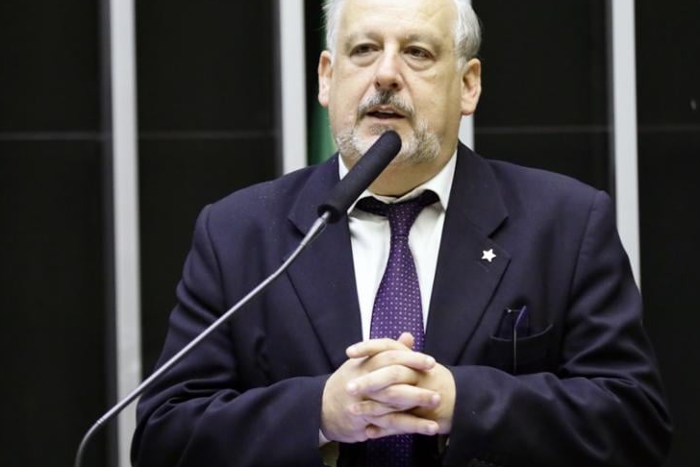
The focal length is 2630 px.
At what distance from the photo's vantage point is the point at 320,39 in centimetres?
910

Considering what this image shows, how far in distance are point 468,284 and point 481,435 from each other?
397 millimetres

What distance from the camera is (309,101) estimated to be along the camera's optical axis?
29.9ft

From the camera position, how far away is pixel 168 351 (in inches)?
168

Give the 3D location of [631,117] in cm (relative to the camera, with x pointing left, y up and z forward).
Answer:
(-97, 40, 903)

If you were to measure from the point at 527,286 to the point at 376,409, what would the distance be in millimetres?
504

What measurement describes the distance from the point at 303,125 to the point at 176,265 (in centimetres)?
68

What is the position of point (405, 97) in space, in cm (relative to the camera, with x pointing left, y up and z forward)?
(-9, 23, 436)

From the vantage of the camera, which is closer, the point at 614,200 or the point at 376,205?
the point at 376,205

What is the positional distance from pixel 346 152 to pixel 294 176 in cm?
32

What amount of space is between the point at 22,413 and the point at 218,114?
1.23 meters

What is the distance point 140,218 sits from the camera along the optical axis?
9.01 metres

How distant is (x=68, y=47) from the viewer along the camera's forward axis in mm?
8991

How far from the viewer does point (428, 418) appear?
12.7 ft

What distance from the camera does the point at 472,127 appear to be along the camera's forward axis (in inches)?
360

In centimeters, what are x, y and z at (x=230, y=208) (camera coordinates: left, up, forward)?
(21, 4, 454)

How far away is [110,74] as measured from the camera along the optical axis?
8893 mm

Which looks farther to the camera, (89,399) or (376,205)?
(89,399)

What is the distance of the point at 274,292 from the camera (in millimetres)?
4296

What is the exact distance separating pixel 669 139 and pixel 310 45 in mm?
1314
